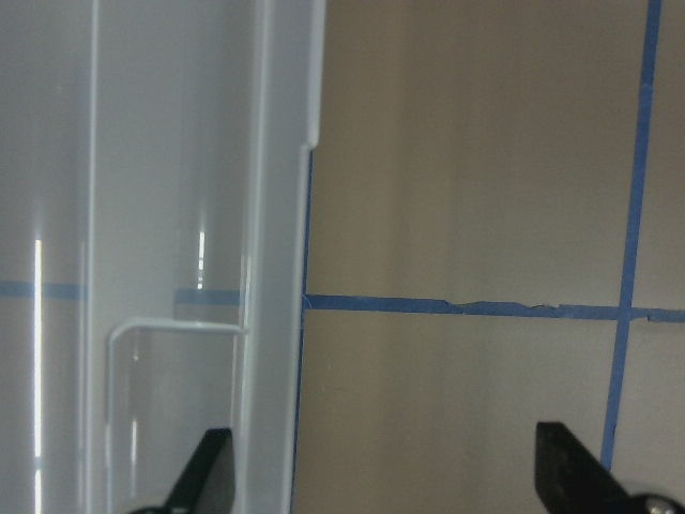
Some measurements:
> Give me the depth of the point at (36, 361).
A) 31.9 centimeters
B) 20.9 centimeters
A)
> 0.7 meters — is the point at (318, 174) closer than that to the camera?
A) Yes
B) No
A)
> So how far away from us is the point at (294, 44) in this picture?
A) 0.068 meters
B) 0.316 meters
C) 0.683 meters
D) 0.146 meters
B)
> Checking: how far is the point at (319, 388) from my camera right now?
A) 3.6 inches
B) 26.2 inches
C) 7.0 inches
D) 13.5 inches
D)
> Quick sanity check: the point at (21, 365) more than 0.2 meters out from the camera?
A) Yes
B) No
A)
